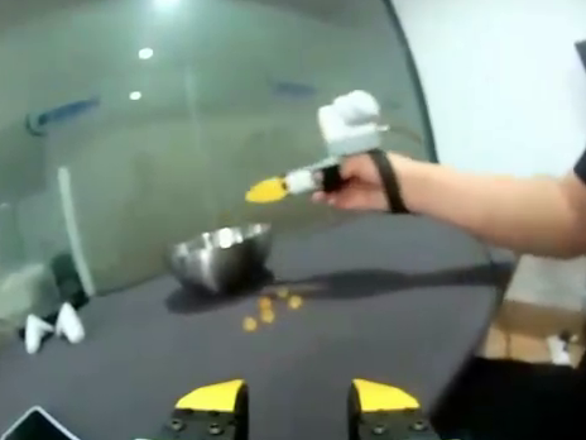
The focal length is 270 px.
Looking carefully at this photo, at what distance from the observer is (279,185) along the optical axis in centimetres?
34.3

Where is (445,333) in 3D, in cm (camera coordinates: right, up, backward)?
(14.6, -10.4, -20.9)

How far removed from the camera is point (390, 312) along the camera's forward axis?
0.27 meters

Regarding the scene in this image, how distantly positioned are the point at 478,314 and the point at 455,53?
5.553ft

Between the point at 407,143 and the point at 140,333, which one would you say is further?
the point at 407,143

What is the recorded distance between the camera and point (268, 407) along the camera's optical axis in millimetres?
166

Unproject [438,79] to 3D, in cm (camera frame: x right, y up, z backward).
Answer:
(89.2, 92.1, -133.4)

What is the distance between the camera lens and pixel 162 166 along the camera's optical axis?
0.70 m

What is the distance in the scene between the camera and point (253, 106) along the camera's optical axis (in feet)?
2.79

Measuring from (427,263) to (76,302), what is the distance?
2.671 ft

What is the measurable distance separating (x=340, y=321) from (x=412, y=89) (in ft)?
5.22

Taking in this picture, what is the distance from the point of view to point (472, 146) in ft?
4.28

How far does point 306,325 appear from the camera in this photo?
284mm

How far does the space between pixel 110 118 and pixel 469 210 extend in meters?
0.84

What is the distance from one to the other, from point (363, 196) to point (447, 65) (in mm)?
1581

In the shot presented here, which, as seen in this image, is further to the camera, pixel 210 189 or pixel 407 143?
pixel 407 143

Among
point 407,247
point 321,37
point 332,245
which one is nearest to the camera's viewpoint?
point 407,247

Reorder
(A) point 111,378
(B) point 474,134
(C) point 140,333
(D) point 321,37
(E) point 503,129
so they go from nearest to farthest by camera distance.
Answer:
(A) point 111,378 < (C) point 140,333 < (D) point 321,37 < (E) point 503,129 < (B) point 474,134

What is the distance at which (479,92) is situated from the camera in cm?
116.8

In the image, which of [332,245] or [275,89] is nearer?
[332,245]

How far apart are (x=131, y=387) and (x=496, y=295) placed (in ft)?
1.40

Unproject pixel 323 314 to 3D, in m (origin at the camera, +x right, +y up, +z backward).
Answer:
(0.037, -0.111, -0.302)

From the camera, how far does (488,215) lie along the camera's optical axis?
248 mm
